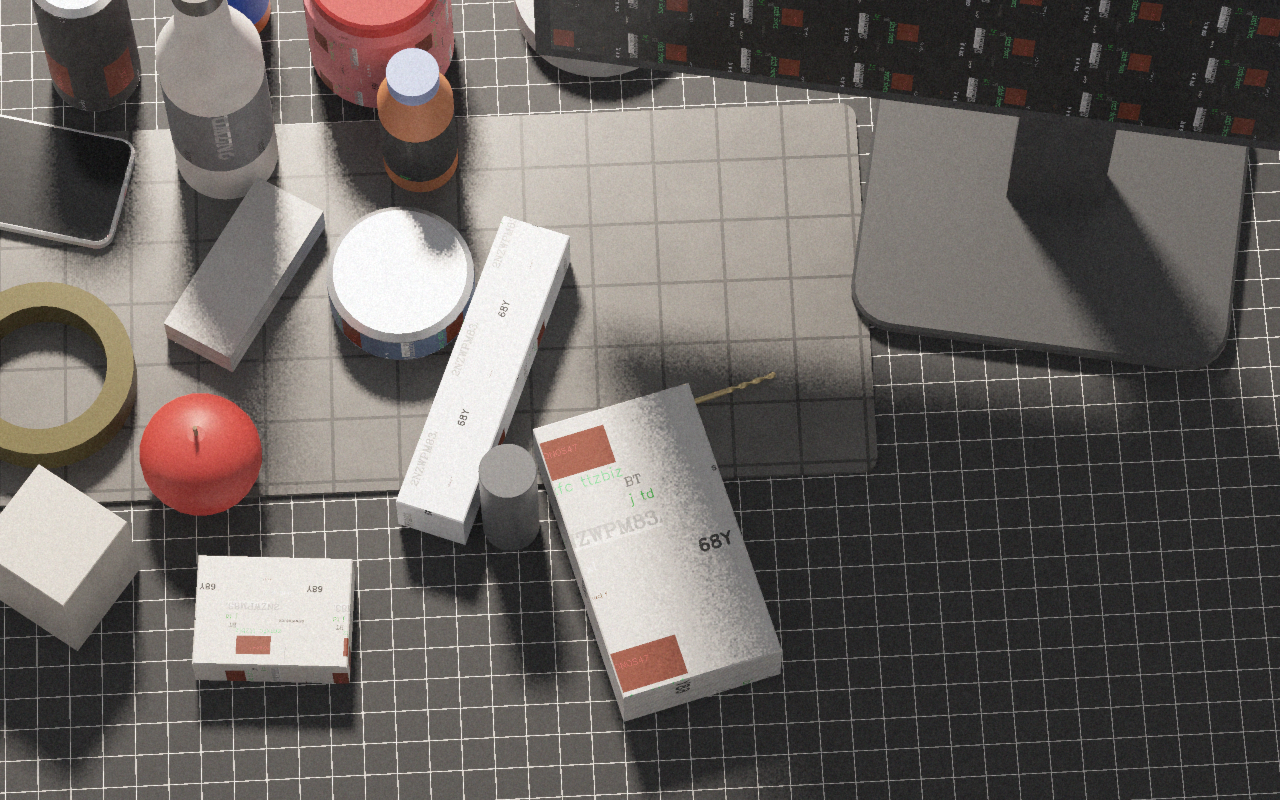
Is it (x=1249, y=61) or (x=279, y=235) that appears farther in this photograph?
(x=279, y=235)

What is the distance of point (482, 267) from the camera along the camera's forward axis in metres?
2.955

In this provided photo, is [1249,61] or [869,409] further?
[869,409]

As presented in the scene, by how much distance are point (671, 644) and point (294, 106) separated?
0.417m

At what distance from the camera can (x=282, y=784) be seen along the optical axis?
2843 mm

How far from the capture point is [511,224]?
9.595ft

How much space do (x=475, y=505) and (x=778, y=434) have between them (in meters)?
0.181

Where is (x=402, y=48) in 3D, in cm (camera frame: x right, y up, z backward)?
(-13.7, 20.2, -292.0)

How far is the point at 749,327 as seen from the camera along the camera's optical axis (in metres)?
2.941

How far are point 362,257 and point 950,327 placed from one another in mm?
341

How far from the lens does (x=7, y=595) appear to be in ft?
9.388

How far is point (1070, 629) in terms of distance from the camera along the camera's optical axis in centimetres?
287.7

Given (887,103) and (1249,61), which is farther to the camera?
(887,103)

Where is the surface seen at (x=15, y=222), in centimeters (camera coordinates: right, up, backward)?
(-36.4, 10.3, -295.6)

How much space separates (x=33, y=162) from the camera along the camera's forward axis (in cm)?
297.0

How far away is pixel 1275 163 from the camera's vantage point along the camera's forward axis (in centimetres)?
298.2

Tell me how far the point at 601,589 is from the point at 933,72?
34.2cm

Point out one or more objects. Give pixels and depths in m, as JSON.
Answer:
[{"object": "bottle", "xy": [417, 122], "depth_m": 2.889}, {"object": "cylinder", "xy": [509, 497], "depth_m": 2.814}]
